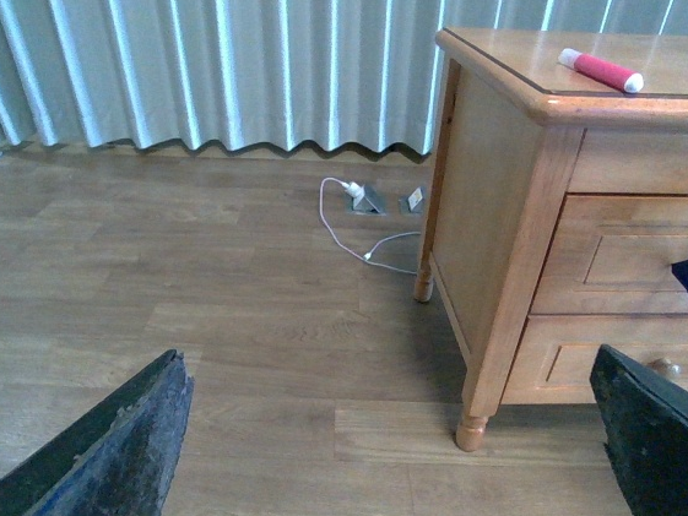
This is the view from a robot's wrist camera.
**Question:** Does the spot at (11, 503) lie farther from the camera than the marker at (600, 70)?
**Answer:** no

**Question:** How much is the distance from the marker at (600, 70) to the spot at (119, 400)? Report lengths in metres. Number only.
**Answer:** 0.491

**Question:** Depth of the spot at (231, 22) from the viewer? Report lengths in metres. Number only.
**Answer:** 1.429

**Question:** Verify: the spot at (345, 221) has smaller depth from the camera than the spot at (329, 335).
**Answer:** no

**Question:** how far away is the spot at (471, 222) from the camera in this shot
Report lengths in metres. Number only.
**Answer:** 0.651

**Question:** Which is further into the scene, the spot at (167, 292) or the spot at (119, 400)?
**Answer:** spot at (167, 292)

